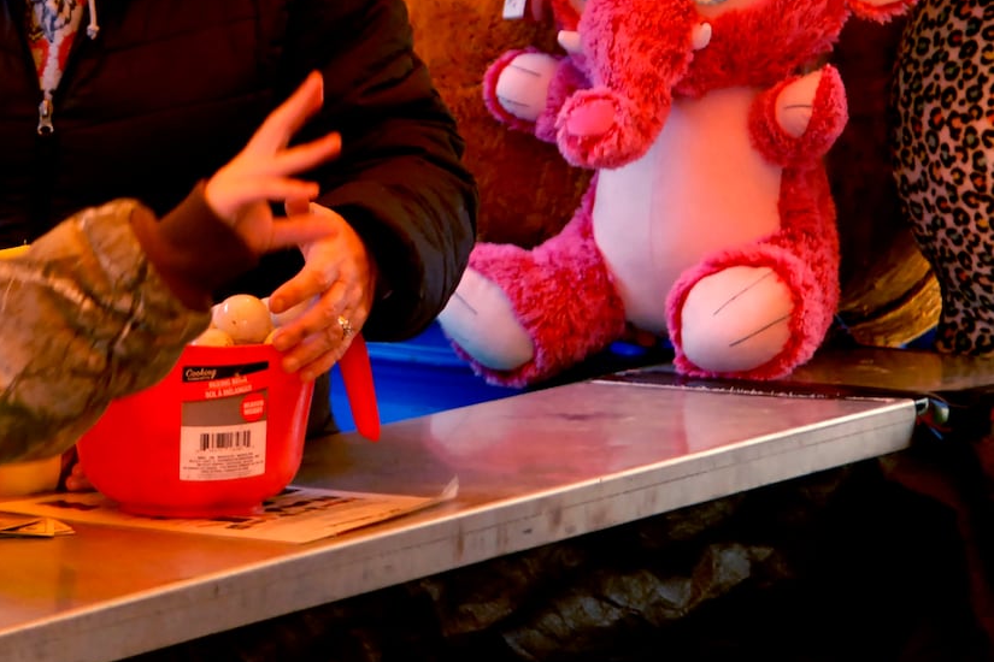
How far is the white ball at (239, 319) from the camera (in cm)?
254.7
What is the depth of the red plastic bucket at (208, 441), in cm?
255.9
